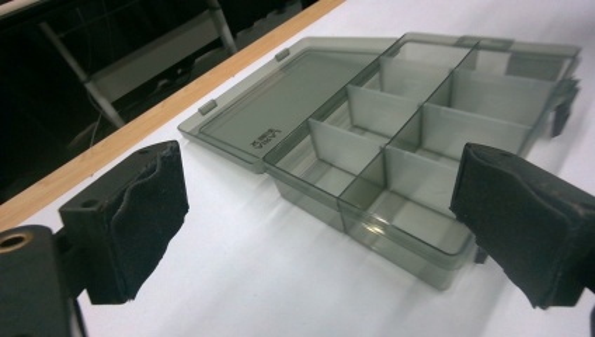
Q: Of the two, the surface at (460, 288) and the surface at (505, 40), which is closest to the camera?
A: That's the surface at (460, 288).
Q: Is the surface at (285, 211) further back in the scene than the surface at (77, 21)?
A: nope
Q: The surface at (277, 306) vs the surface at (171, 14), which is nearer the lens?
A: The surface at (277, 306) is nearer.
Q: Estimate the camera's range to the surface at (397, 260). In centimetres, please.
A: About 17.1 cm from the camera.
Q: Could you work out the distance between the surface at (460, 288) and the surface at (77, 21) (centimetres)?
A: They're about 173.1 cm apart.
